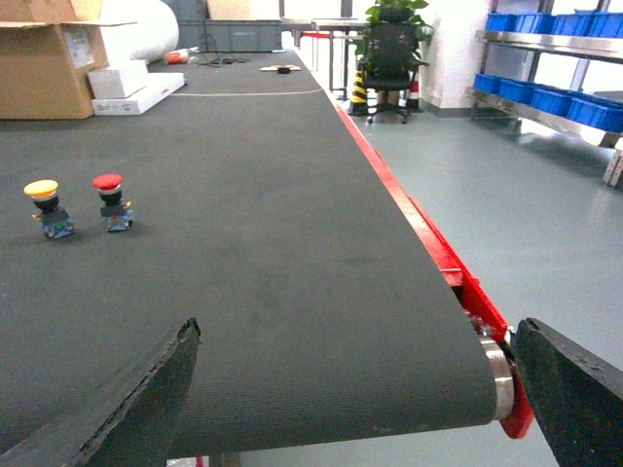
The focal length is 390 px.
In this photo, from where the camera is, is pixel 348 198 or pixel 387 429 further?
pixel 348 198

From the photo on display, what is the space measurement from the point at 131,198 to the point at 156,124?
51.9cm

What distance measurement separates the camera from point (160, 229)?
23.23 inches

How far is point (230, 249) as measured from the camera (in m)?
0.543

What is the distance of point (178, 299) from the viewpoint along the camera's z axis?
45.2 cm

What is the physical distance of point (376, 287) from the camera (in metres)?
0.474

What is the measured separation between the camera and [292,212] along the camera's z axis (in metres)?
0.646

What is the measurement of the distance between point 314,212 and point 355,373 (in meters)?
0.328

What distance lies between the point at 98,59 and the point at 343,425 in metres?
1.333

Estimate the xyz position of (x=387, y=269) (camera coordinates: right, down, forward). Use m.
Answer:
(0.089, 0.037, 0.505)

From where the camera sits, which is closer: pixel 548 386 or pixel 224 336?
pixel 548 386

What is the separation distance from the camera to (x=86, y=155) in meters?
0.886

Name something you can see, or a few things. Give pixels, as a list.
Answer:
- steel rack (526, 107)

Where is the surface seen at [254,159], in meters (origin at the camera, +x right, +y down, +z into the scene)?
(-0.143, -0.183, 0.871)

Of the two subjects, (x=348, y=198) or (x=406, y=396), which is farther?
(x=348, y=198)

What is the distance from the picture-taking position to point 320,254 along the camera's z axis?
1.759 feet

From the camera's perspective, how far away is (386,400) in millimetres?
364
